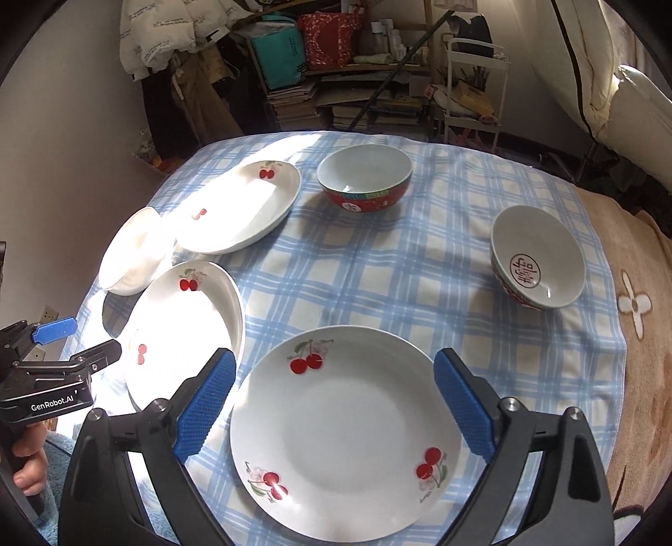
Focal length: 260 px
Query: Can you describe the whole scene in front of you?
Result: A table covered with a blue and white checked cloth holds several white plates and bowls, some decorated with red cherries. Another gripper, with a person's hand beside it, is at the left edge. Behind the table is a cluttered area with shelves, stacked papers or books, bags and hanging clothes.
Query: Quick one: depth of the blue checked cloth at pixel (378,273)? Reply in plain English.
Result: Seen from the camera, the blue checked cloth at pixel (378,273) lies at a depth of 0.255 m.
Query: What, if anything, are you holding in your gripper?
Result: I don't appear to be holding anything, though a large white plate with cherry designs lies between my jaws.
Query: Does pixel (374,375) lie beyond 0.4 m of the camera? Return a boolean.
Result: false
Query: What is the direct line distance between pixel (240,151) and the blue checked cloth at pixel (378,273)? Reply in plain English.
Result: The distance of pixel (240,151) from the blue checked cloth at pixel (378,273) is about 0.397 m.
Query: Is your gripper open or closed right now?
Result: My gripper is open, with its two blue-padded jaws spread wide apart.
